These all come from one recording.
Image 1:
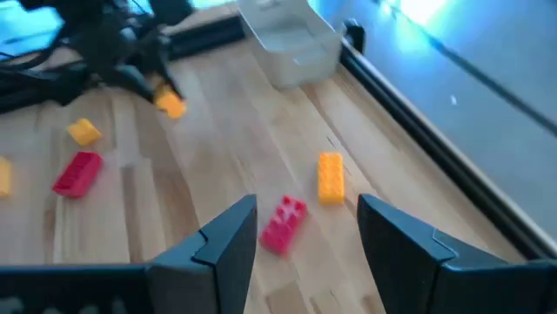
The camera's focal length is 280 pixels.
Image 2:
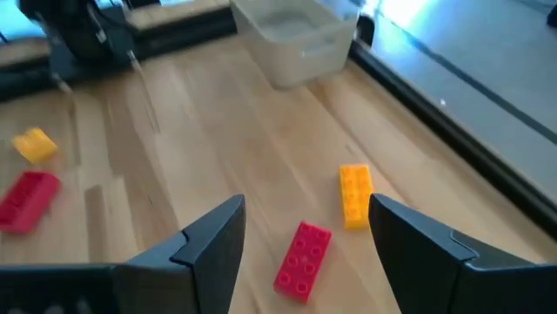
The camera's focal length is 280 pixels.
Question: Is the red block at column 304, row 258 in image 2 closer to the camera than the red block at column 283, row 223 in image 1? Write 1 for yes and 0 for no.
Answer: 1

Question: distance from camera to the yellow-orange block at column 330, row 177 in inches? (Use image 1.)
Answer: 14.1 inches

